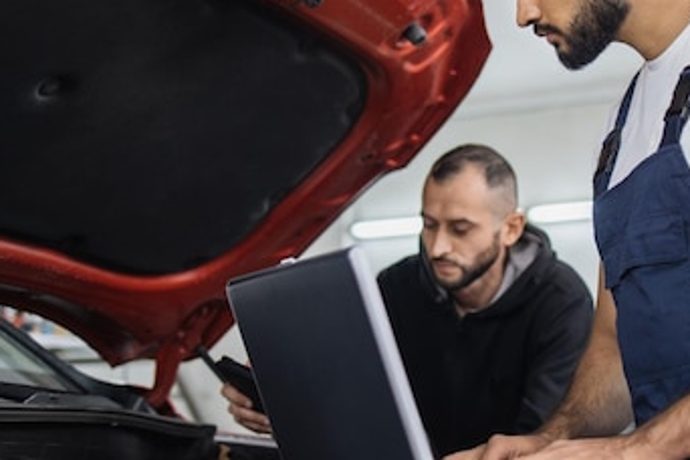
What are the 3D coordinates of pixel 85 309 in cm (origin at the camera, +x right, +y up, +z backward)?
(-48, -15, -211)

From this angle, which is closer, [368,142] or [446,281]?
[368,142]

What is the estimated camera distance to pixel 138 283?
206 centimetres

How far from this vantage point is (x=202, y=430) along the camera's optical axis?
2.23 m

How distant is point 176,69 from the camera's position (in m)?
1.61

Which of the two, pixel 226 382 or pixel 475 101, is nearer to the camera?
pixel 226 382

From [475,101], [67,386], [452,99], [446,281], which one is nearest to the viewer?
[452,99]

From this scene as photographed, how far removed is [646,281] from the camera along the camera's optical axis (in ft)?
4.64

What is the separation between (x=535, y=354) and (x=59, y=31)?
1599 millimetres

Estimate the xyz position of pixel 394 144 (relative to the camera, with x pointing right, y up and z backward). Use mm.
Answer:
(86, 149, -1918)

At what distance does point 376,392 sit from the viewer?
3.87 feet

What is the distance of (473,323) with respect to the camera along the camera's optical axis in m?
2.83

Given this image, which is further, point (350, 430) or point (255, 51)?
point (255, 51)

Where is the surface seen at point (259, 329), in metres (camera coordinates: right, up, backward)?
(-0.11, -0.12, -1.39)

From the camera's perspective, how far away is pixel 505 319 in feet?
9.18

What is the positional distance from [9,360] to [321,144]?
0.80 m

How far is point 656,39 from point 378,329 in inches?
27.8

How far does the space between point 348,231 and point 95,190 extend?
21.2ft

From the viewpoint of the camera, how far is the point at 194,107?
170cm

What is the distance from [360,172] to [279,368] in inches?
26.1

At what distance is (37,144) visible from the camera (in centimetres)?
168

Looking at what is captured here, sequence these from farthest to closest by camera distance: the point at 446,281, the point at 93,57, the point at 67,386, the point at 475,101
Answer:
the point at 475,101 > the point at 446,281 > the point at 67,386 > the point at 93,57

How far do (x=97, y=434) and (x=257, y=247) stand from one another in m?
0.43
